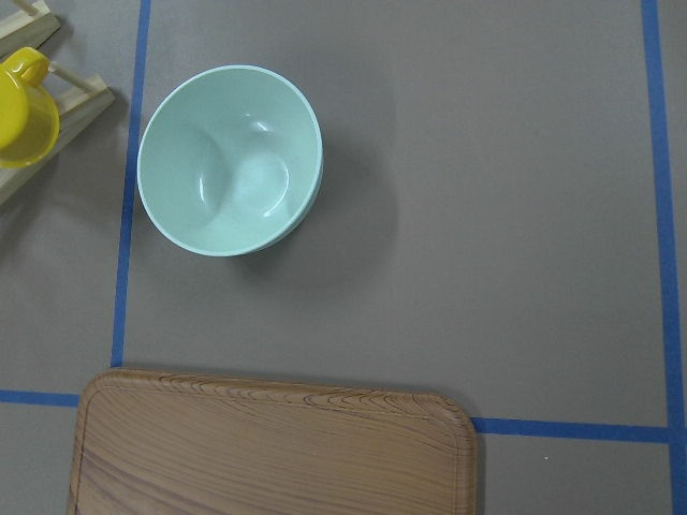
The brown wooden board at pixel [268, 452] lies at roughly 35.2 cm from the camera.
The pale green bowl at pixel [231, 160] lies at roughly 39.3 cm from the camera.
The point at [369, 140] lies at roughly 38.1 cm from the camera.
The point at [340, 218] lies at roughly 37.7 cm from the camera.
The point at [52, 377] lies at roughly 40.9 cm from the camera.
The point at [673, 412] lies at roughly 31.3 cm from the camera.
